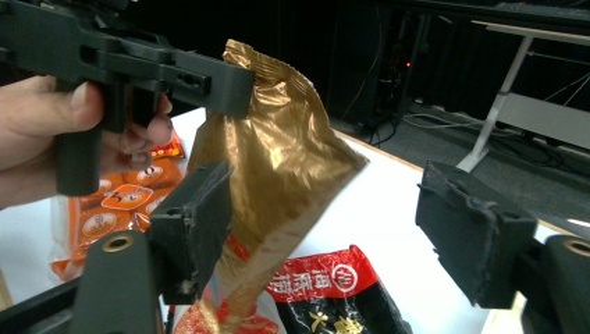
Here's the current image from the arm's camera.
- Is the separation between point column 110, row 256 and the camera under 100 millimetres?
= Yes
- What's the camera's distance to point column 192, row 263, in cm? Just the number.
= 7.0
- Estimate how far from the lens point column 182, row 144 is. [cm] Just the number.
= 54.0
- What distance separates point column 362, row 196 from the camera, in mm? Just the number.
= 441
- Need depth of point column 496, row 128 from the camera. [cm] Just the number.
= 192.8
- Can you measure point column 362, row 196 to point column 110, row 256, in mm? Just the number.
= 405
